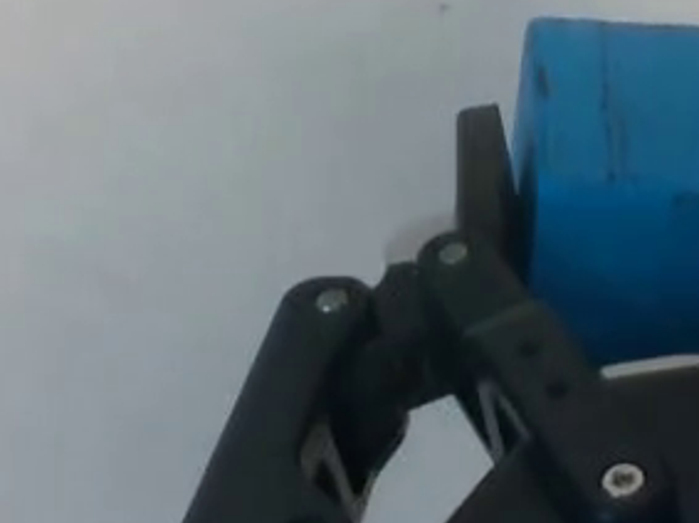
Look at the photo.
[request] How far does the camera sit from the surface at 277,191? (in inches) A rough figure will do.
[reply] 19 in.
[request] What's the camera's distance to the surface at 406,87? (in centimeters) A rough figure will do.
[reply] 44 cm.
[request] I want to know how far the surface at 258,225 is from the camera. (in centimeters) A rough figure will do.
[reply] 48 cm.
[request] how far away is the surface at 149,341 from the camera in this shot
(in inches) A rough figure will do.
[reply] 20 in.
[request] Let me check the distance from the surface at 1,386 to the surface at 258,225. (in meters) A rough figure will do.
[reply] 0.13 m.
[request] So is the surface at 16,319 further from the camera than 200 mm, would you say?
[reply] Yes.
